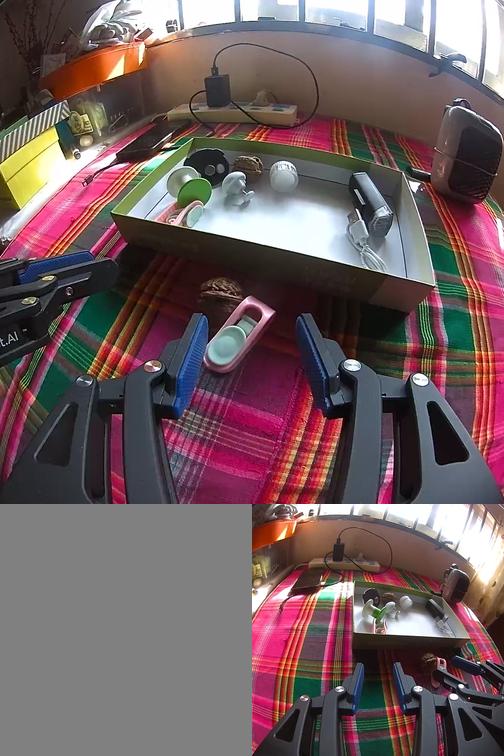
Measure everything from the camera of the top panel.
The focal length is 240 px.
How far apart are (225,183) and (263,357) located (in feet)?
0.51

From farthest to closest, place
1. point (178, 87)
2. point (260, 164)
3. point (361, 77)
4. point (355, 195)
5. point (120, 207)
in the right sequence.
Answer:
point (178, 87) > point (361, 77) > point (260, 164) > point (355, 195) > point (120, 207)

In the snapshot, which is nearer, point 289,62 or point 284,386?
point 284,386

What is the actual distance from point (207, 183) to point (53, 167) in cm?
38.2

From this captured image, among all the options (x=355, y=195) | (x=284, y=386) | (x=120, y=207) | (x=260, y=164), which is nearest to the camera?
(x=284, y=386)

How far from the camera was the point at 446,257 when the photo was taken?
0.579 ft

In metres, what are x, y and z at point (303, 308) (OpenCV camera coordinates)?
(0.034, 0.037, 0.151)

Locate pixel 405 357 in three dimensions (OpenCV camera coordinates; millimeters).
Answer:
(101, 68, 121)

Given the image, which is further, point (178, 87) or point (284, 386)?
point (178, 87)

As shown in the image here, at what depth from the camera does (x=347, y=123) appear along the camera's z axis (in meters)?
0.42

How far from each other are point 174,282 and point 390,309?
0.514 ft

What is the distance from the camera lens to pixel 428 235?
19.6 centimetres

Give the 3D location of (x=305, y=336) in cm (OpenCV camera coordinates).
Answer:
(2.3, 3.7, 9.9)

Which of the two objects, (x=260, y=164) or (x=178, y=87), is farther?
(x=178, y=87)

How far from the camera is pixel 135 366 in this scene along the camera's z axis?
123mm

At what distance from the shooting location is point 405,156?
32.9 cm

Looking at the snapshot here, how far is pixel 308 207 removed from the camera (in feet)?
0.71

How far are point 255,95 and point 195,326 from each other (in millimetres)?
527

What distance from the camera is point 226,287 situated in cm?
13.5

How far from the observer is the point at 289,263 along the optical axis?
14.3 centimetres

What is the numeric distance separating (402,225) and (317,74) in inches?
15.61

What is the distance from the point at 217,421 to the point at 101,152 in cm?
46.9

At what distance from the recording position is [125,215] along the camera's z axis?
16.2cm
